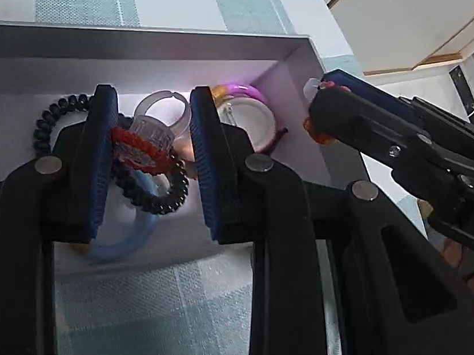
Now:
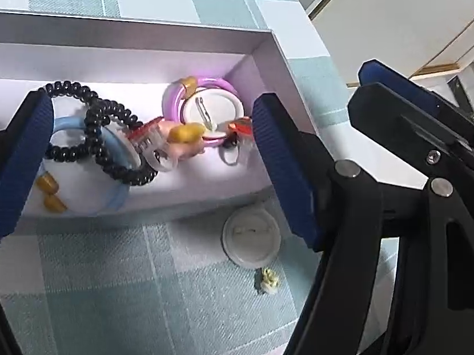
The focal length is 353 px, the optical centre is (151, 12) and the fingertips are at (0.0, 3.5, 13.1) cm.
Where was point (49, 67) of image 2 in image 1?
[62, 80]
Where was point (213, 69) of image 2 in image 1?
[241, 76]
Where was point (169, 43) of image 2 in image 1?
[195, 52]
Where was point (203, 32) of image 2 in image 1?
[232, 40]
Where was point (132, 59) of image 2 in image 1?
[154, 69]
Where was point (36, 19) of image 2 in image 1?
[45, 31]
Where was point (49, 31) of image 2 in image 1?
[60, 43]
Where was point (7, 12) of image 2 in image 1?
[11, 24]
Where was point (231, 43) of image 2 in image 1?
[262, 50]
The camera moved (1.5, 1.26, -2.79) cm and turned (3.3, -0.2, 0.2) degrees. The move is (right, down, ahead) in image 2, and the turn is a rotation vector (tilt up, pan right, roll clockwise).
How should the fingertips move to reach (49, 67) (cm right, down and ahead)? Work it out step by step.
In image 1: (62, 80)
Lens distortion: small
Corrected for the turn = (62, 80) rotated by (-3.3, 0.2, -0.2) degrees = (62, 102)
Disparity in y = 102 − 67 = 35 px
Pixels from centre = 102 − 12 = 90 px
Depth = (focal length × move down − pixels from centre × move ahead) ÷ disparity = (353 × 1.26 − 90 × (-2.79)) ÷ 35 = (444.78 − (-251.1)) ÷ 35 = 695.88 ÷ 35 = 19.9 cm
Right of the camera ≈ -6.0 cm
Down from the camera ≈ 3.2 cm
Offset = (right, down, depth) − fingertips = (-6.0, 3.2, 19.9) − (0.0, 3.5, 13.1) = (-6.0, -0.3, 6.8) cm
Between the fingers? no
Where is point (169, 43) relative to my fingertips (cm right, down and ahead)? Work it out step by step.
In image 1: (195, 52)
Lens distortion: small
Corrected for the turn = (195, 52) rotated by (-3.3, 0.2, -0.2) degrees = (197, 73)
Disparity in y = 73 − 43 = 30 px
Pixels from centre = 73 − 12 = 61 px
Depth = (focal length × move down − pixels from centre × move ahead) ÷ disparity = (353 × 1.26 − 61 × (-2.79)) ÷ 30 = (444.78 − (-170.19)) ÷ 30 = 614.97 ÷ 30 = 20.5 cm
Right of the camera = (x − centre x) × depth ÷ focal length = (169 − 151) × 20.5 ÷ 353 = 1.0 cm
Down from the camera = (y − centre y) × depth ÷ focal length = (43 − 12) × 20.5 ÷ 353 = 1.8 cm
Offset = (right, down, depth) − fingertips = (1.0, 1.8, 20.5) − (0.0, 3.5, 13.1) = (1.0, -1.7, 7.4) cm
Between the fingers? no
